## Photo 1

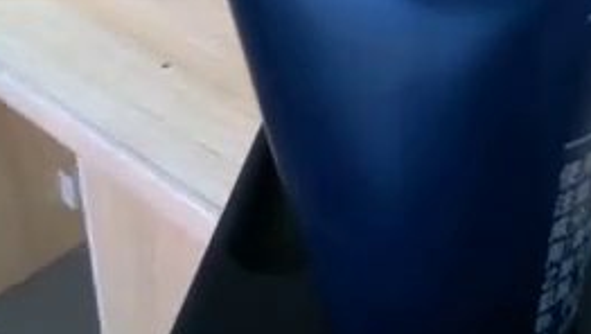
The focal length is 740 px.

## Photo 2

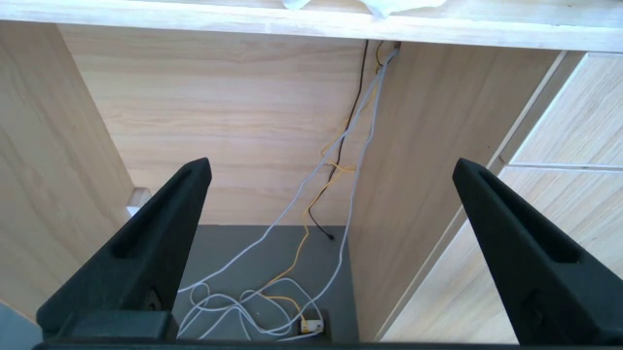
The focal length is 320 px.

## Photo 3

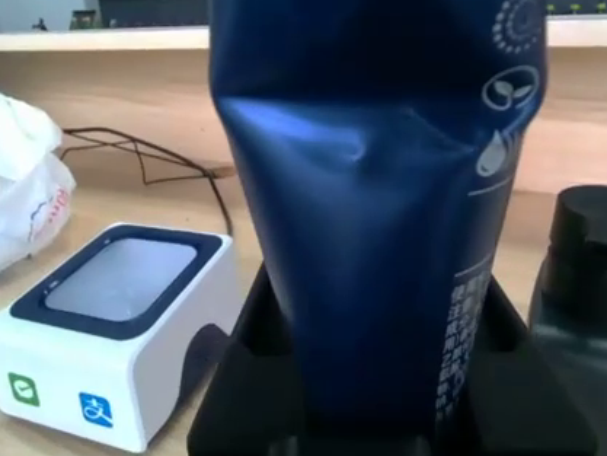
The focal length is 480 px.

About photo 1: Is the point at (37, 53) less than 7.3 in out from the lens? no
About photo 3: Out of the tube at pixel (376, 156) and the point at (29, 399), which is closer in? Of the tube at pixel (376, 156) and the point at (29, 399), the camera is closer to the tube at pixel (376, 156).
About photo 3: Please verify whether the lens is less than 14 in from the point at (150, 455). yes
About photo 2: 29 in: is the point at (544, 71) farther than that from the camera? no
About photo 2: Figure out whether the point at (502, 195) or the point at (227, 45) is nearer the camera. Of the point at (502, 195) and the point at (227, 45), the one nearer the lens is the point at (502, 195).
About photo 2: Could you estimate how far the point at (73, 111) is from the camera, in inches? From the lens, the point at (73, 111) is about 28.9 in away.
